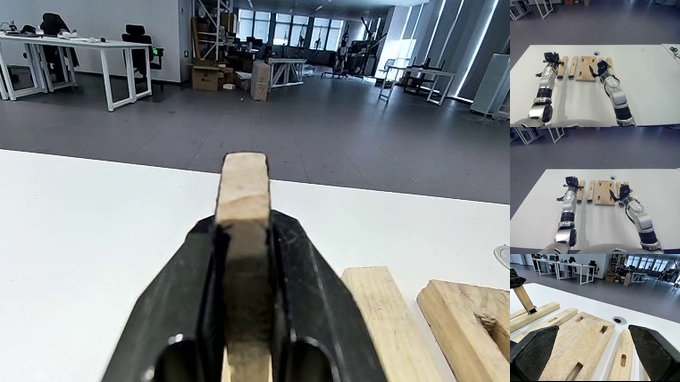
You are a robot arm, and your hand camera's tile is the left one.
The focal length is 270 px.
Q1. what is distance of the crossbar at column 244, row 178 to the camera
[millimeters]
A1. 79 millimeters from the camera.

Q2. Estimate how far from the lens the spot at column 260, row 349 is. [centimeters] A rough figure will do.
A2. Depth: 7 centimeters.

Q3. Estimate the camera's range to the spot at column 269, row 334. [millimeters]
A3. I'd say 71 millimeters.

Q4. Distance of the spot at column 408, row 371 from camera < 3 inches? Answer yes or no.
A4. No.

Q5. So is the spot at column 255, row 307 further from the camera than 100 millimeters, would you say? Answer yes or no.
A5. No.

